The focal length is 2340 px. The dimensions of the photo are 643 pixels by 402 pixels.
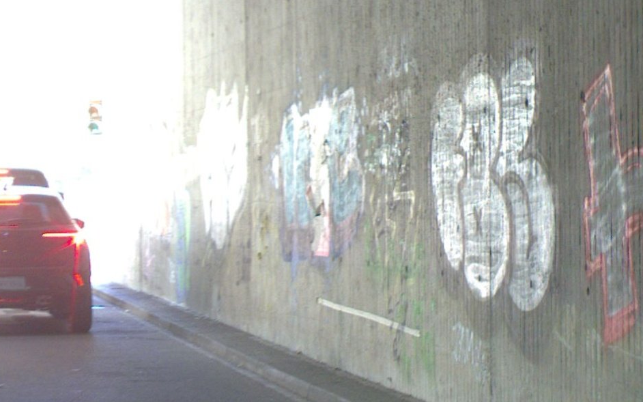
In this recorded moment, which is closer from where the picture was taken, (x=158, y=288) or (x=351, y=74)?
(x=351, y=74)

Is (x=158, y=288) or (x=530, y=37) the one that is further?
(x=158, y=288)

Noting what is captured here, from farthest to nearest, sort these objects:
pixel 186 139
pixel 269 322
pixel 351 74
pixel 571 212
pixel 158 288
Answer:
pixel 158 288 > pixel 186 139 > pixel 269 322 > pixel 351 74 > pixel 571 212

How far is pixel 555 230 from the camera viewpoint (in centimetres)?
1288

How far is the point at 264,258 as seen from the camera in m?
22.9

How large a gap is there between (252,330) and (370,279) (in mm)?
6105

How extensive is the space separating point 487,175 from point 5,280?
1039cm

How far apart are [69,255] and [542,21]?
38.7ft

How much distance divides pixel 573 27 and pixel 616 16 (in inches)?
31.4

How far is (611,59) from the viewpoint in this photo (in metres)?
11.8

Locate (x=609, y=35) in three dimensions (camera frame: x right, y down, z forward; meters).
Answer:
(1.46, -0.83, 11.87)

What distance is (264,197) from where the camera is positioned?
22.8 metres

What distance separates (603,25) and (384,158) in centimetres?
554

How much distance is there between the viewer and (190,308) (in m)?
28.2

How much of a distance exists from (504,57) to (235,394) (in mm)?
5229

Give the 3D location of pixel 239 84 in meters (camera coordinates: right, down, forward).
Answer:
(-0.86, -1.21, 24.48)

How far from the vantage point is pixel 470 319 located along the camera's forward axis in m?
14.8

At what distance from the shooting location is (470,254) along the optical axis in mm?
14722

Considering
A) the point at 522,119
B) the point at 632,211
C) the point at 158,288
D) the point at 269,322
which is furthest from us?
the point at 158,288

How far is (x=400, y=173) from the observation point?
55.3 ft

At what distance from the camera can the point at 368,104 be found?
704 inches

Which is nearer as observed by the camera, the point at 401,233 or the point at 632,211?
the point at 632,211

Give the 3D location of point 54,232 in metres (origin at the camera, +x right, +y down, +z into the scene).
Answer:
(-2.76, 0.32, 24.14)
